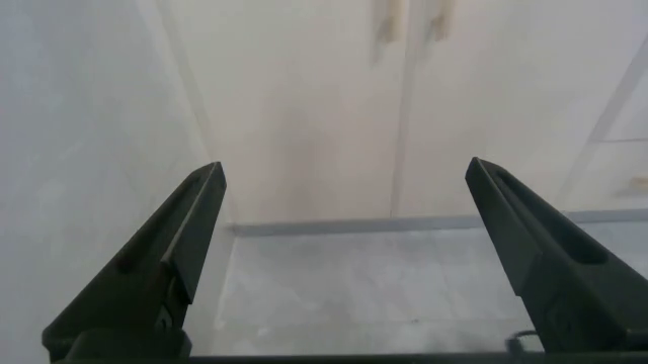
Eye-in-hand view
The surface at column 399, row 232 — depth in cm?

87 cm

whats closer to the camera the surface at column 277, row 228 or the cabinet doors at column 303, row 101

the cabinet doors at column 303, row 101

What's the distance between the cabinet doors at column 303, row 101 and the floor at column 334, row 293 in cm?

45 cm

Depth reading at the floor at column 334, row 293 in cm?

77 cm

